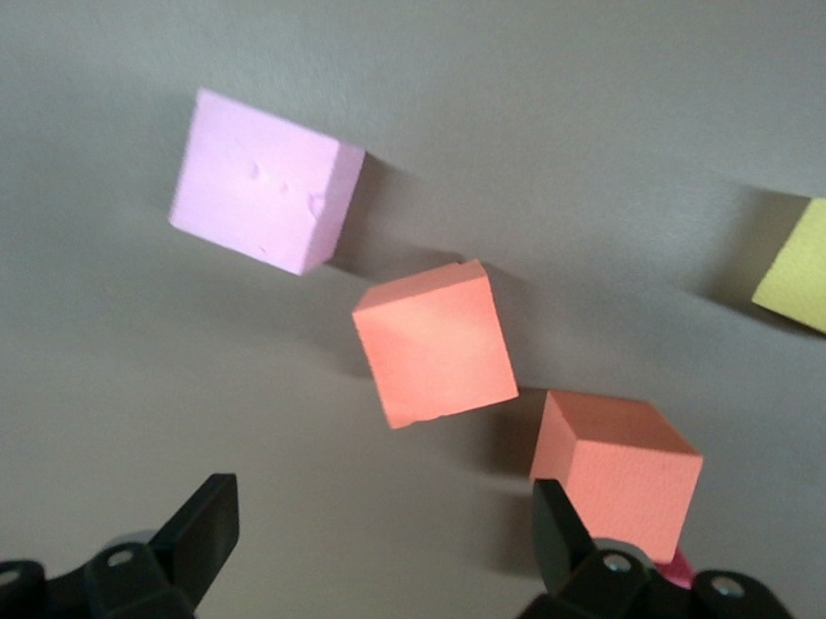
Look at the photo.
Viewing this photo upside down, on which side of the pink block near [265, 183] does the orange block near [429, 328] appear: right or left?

Left

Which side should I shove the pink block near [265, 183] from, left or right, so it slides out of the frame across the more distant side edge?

Left

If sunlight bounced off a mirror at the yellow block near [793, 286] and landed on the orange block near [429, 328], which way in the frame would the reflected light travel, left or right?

Left

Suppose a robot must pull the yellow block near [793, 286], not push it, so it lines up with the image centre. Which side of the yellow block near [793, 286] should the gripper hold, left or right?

Left

